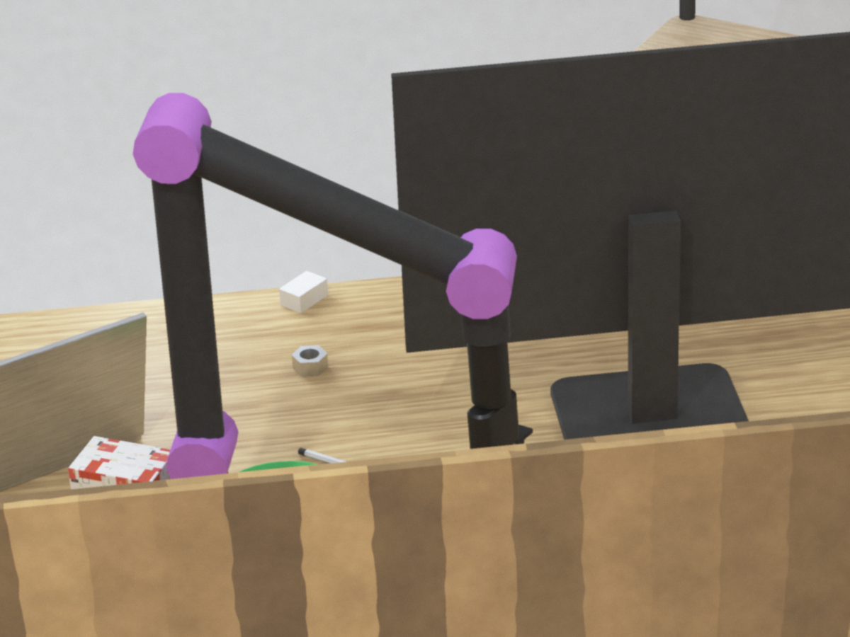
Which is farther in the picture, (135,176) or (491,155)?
(135,176)

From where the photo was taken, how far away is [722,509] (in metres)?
2.25

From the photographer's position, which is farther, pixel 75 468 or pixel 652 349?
pixel 652 349

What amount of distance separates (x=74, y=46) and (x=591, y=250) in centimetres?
273.3

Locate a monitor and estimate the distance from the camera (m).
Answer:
(637,205), 2.762 m

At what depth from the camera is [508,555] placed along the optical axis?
2254 millimetres

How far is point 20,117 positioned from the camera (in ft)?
16.45

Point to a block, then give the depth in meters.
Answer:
(303, 291), 3.143 meters

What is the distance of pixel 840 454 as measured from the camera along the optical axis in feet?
7.34

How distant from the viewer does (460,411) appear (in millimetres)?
2941

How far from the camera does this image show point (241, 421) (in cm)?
294.2

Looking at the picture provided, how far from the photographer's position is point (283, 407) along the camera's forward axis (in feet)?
9.73

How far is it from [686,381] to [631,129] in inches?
15.35

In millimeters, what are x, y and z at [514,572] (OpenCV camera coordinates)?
(83, 237, 2265)

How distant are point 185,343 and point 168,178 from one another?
196mm

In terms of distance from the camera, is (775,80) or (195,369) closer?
(195,369)

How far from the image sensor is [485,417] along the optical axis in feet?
8.11

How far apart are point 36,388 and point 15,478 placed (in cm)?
14.2

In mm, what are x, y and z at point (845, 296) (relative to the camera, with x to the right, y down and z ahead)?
(493, -26, 2861)
